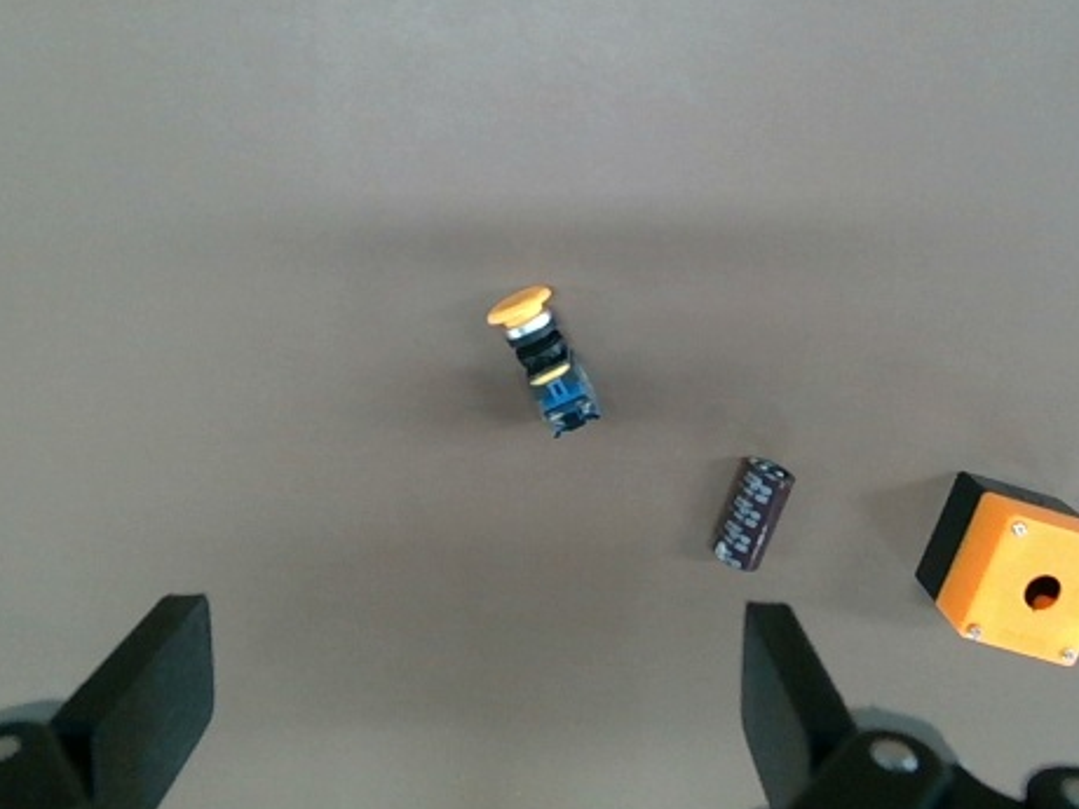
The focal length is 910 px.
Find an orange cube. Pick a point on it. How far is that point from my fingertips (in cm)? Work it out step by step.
Where the fingertips would meet: at (485, 624), depth ≈ 16.4 cm
Orange cube: at (1019, 573), depth ≈ 49.4 cm
Ahead = object depth - fingertip depth = 49.4 - 16.4 = 33.0 cm
Right of the fingertips ≈ 27.1 cm
Down from the fingertips ≈ 9.3 cm
Distance = sqrt(ahead^2 + right^2 + down^2) = sqrt(33.0^2 + 27.1^2 + 9.3^2) = 43.7 cm
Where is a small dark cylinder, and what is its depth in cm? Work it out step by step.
Position in the image: (751, 512)
Opposite edges: (730, 566), (771, 459)
Span in the image = sqrt((771 - 730)^2 + (566 - 459)^2) = 115 px
Actual span ≈ 6.8 cm
Depth = focal length * actual span / span in the image = 910 * 6.8 / 115 = 53.8 cm
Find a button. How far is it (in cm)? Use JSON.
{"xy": [545, 362], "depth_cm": 50.0}
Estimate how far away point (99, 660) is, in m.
0.569
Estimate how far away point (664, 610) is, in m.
0.564
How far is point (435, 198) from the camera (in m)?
0.508
